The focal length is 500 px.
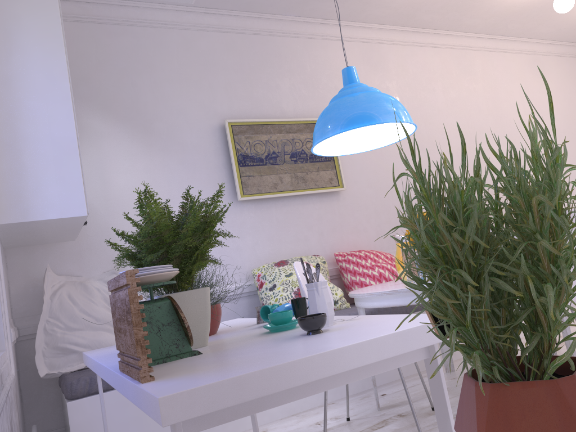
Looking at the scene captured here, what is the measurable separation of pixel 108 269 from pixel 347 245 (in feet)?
6.19

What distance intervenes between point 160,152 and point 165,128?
7.3 inches

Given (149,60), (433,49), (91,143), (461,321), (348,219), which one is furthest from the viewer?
(433,49)

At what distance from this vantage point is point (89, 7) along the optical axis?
138 inches

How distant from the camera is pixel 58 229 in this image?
2590 millimetres

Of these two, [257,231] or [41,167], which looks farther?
[257,231]

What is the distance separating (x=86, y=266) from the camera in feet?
10.5

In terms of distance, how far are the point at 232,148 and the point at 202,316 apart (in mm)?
2403

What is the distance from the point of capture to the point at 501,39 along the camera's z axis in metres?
5.49

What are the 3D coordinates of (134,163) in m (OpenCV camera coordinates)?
(-1.07, -0.37, 3.47)

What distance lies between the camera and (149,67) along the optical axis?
366cm

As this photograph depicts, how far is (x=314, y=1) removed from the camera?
4080 mm

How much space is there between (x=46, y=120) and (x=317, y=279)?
5.49ft

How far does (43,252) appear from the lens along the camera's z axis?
3111 mm

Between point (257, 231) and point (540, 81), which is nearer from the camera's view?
point (257, 231)

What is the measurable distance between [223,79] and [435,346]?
3.15 m

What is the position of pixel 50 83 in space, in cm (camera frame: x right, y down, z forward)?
(-115, -64, 241)

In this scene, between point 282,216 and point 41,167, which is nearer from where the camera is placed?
point 41,167

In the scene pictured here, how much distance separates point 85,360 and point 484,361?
2.02 metres

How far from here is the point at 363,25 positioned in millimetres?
4596

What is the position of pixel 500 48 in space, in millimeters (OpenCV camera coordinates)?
(2348, -1850, 5515)

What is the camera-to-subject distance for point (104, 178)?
3362 mm

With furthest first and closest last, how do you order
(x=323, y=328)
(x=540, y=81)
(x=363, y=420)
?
(x=540, y=81) → (x=363, y=420) → (x=323, y=328)
